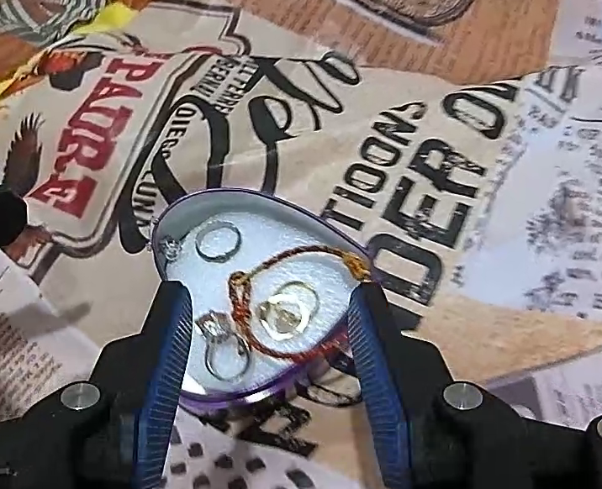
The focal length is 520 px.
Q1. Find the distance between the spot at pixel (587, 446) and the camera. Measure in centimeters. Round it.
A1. 7 cm.

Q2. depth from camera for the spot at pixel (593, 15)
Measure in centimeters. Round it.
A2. 47 cm.

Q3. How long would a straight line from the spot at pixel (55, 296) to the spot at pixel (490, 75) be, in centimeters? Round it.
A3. 38 cm.

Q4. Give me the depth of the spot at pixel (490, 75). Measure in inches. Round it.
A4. 16 in.

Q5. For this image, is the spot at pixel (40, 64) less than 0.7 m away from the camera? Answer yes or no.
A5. Yes.

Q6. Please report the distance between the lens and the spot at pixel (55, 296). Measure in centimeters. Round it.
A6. 24 cm.

